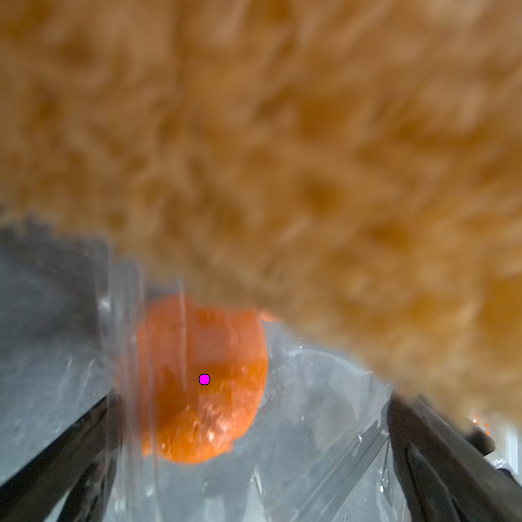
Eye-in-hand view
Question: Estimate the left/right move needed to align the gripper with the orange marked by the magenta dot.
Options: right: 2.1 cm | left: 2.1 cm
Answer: left: 2.1 cm

